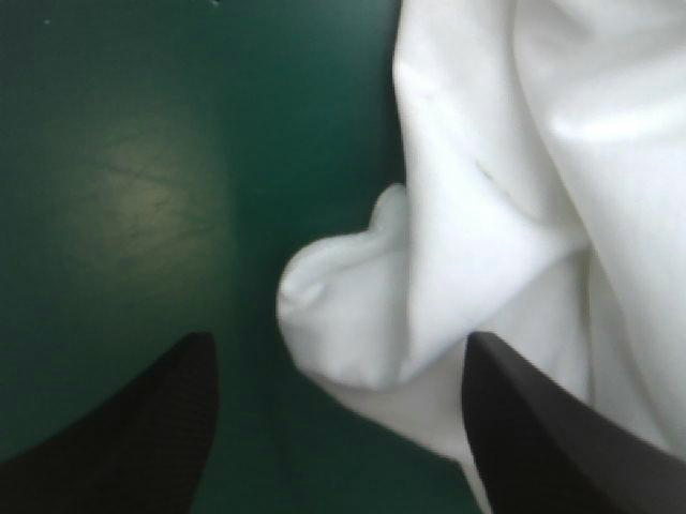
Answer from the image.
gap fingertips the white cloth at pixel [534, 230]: 0.05 m
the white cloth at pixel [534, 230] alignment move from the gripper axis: 0.04 m right, 0.03 m up
